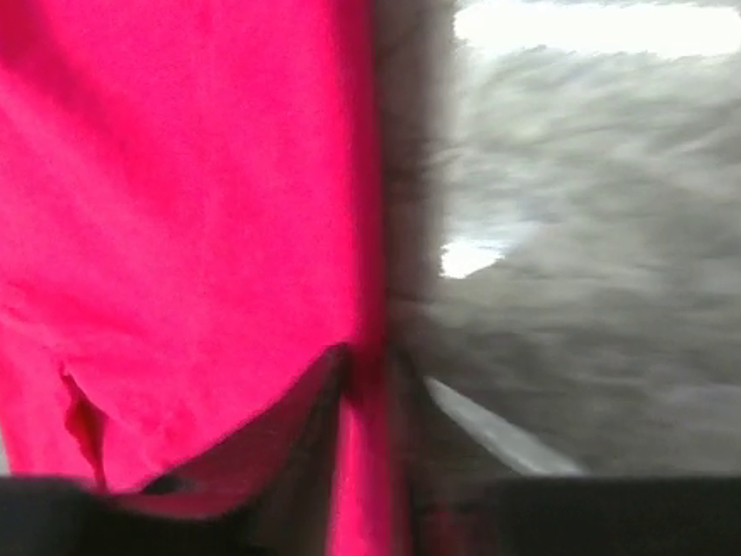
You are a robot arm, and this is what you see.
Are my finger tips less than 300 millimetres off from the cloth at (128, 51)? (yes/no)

yes

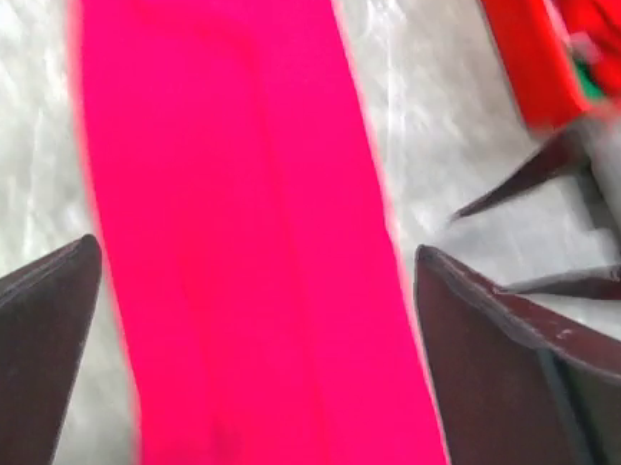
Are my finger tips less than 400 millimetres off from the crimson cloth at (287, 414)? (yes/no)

yes

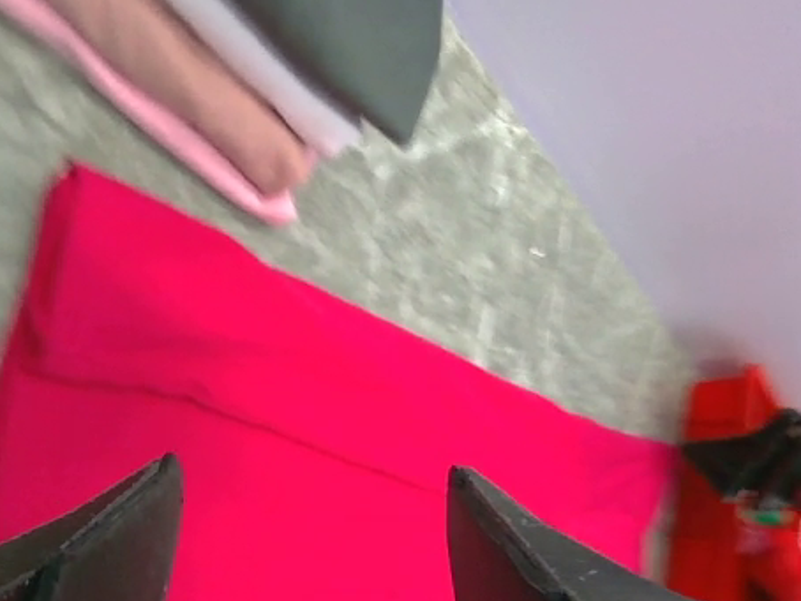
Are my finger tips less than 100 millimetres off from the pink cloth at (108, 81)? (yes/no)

no

